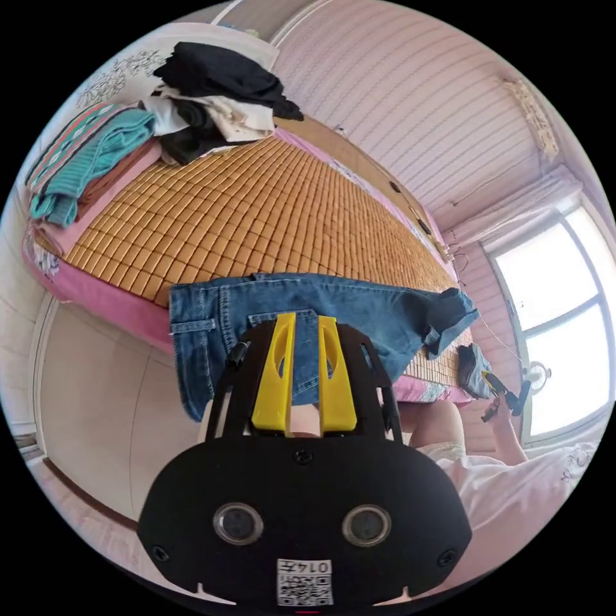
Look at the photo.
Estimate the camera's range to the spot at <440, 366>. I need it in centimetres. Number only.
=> 62.3
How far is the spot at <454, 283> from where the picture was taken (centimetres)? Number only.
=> 121.0
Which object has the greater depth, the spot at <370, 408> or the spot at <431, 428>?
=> spot at <431, 428>
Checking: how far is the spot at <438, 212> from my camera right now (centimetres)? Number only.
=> 176.2
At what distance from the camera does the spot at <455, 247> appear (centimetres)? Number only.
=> 176.0
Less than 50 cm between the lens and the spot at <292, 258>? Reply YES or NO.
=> YES
